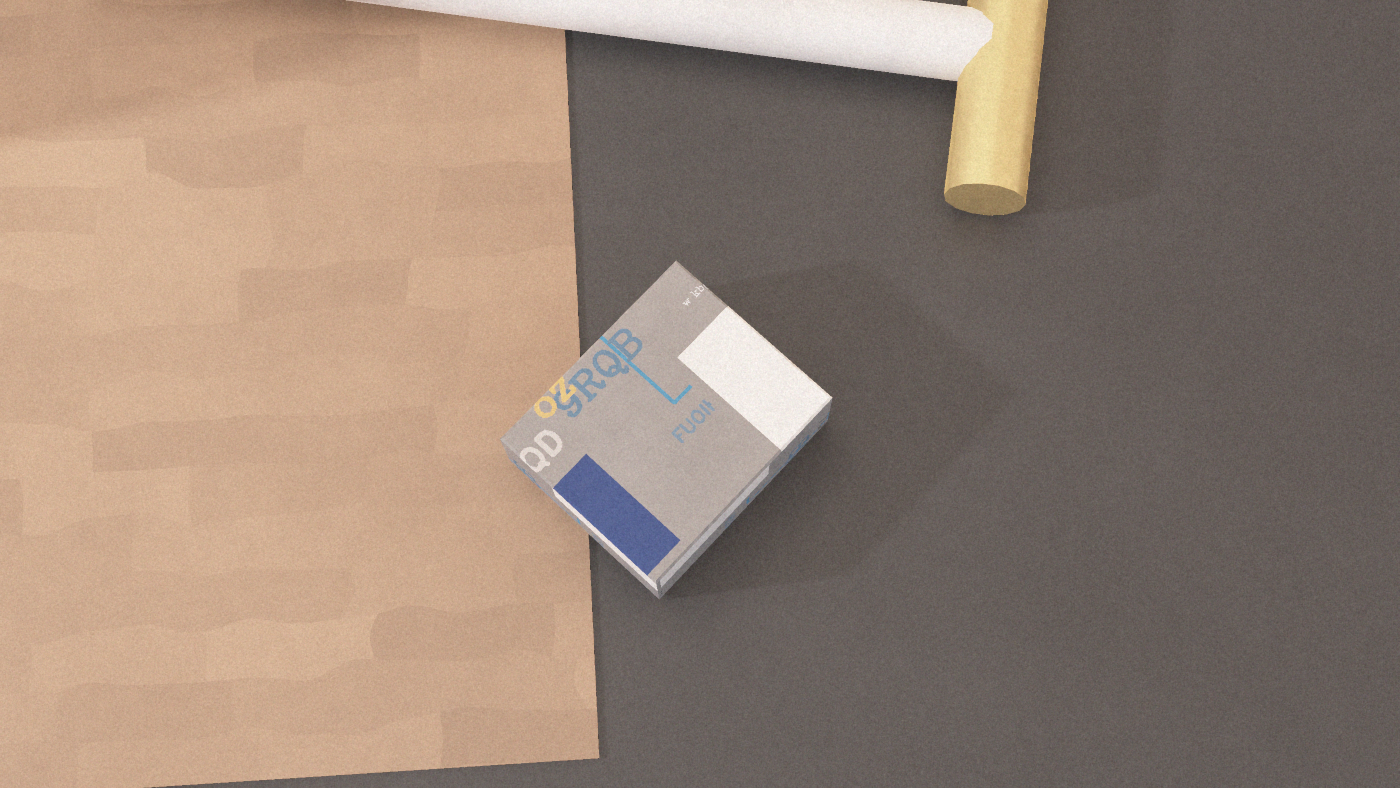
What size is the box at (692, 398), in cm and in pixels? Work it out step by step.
Actual size: about 8.2 cm
Opposite edges: (576, 522), (756, 331)
Size in the image = sqrt((756 - 576)^2 + (522 - 331)^2) = 262 px
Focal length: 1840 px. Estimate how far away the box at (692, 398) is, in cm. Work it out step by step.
Depth = focal length * actual size / size in the image = 1840 * 8.2 / 262 = 57.6 cm
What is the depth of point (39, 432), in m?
0.602
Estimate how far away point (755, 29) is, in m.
0.615
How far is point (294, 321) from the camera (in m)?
0.612
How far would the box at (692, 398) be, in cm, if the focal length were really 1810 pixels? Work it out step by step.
Depth = focal length * actual size / size in the image = 1810 * 8.2 / 262 = 56.6 cm
